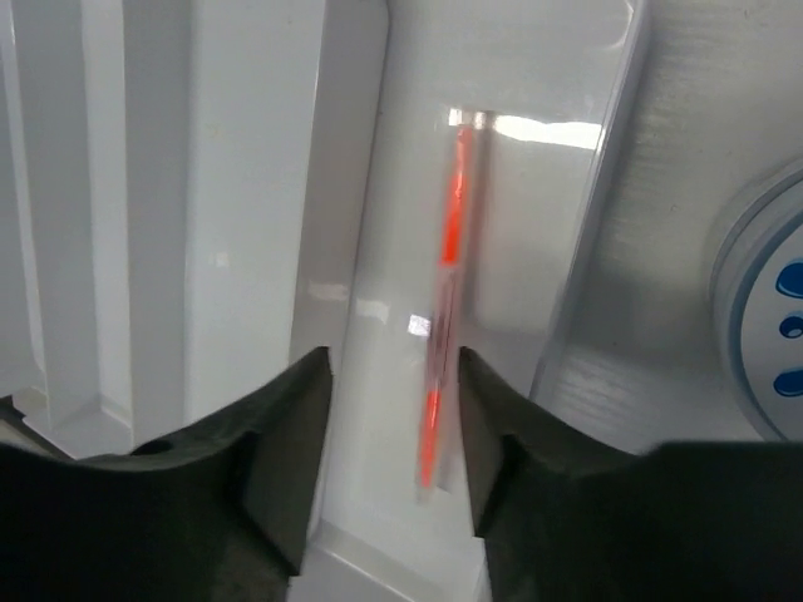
The fingertips would draw level with the orange pen after a forward move of 3.0 cm.
Compared with the fingertips, the orange pen sits off to the side by 1.7 cm right.
